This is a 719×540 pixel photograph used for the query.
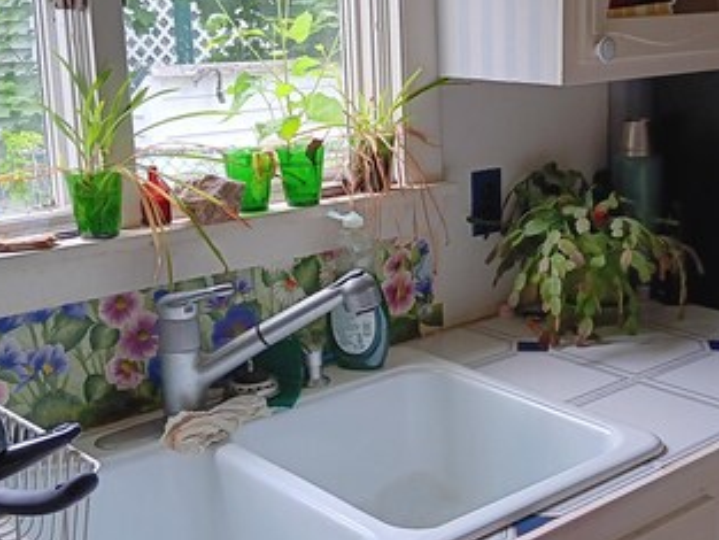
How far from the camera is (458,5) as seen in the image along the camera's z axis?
5.68ft

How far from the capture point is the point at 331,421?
1651 millimetres

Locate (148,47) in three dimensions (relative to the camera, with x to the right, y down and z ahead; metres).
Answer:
(-0.29, -0.31, 1.59)

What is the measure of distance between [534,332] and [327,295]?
1.48 feet

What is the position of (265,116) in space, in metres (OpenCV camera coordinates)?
(-0.14, -0.23, 1.73)

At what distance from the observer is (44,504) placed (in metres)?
0.99

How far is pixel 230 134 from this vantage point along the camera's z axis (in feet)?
5.59

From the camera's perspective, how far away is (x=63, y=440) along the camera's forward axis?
3.48ft

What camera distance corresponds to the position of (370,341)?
1.72m

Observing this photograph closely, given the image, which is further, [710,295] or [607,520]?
[710,295]

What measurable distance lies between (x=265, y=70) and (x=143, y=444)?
1.87 ft

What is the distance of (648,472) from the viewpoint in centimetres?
134

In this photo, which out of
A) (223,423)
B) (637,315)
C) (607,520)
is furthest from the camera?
(637,315)

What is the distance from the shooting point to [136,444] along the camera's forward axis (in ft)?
4.94

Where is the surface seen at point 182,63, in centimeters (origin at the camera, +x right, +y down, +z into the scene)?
(-25, -29, 162)

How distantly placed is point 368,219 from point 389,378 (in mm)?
246

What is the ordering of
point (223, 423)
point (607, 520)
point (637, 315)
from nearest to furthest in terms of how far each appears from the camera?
point (607, 520) < point (223, 423) < point (637, 315)

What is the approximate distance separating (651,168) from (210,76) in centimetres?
79

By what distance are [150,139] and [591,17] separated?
0.64 m

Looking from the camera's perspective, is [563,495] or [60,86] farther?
[60,86]

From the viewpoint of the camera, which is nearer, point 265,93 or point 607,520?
point 607,520

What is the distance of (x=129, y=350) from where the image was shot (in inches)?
62.4

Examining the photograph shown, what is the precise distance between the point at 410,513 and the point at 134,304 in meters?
0.50
